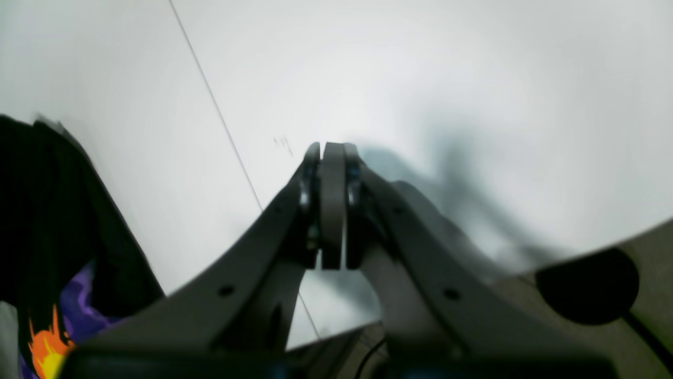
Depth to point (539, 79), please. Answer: I'd say 12.8 centimetres.
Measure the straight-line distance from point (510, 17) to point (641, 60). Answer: The distance is about 5.4 centimetres.
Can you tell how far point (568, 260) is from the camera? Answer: 12.6 centimetres or so.
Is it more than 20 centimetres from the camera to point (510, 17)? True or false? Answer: False
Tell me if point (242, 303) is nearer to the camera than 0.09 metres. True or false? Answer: True
